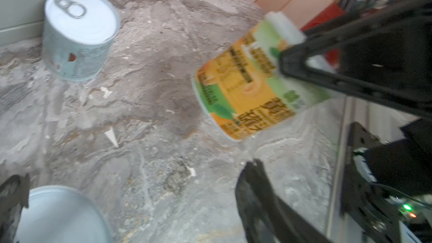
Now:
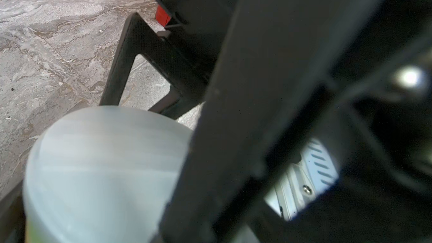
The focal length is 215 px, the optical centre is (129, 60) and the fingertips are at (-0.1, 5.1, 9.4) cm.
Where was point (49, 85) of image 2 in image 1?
[186, 45]
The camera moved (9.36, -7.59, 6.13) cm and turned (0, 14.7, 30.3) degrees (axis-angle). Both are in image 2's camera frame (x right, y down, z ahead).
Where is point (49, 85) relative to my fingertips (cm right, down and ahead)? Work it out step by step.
Same point in image 1: (186, 45)
Lens distortion: small
Corrected for the turn = (186, 45) rotated by (0, -14.7, -30.3) degrees = (117, 34)
Parallax in x = 117 - 49 = 68 px
Pixels from centre = 117 - 129 = -12 px
Depth = (focal length * move right - pixels from centre * move ahead) / parallax = (215 * 9.36 - (-12) * 6.13) / 68 = (2012.4 - (-73.56)) / 68 = 2085.96 / 68 = 30.7 cm
Right of the camera ~ -11.4 cm
Down from the camera ~ 3.3 cm
From the fingertips = (right, down, depth) - fingertips = (-11.4, 3.3, 30.7) - (-0.1, 5.1, 9.4) = (-11.3, -1.8, 21.3) cm
If I closed now, would that point be between the fingertips? no
